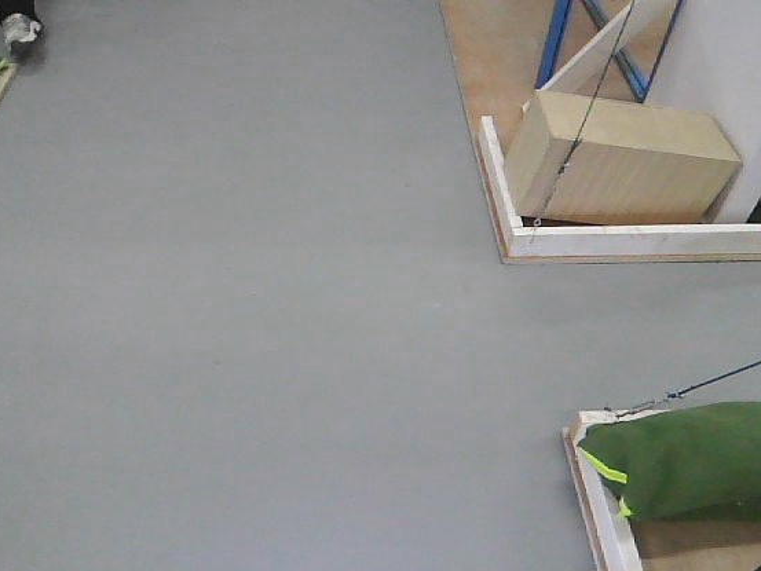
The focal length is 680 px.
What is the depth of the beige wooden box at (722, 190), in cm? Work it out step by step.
Opposite edges: (703, 220), (742, 160)
Actual span ≈ 18.4 cm
Apparent span = √((742 - 703)² + (220 - 160)²) = 72 px
Distance = focal length · actual span / apparent span = 680 · 18.4 / 72 = 173.8 cm
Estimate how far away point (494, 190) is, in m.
1.93
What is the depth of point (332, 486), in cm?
138.7
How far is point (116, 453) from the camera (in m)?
1.45
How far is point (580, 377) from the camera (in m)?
1.58
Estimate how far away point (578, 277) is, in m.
1.78
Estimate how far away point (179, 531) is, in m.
1.34
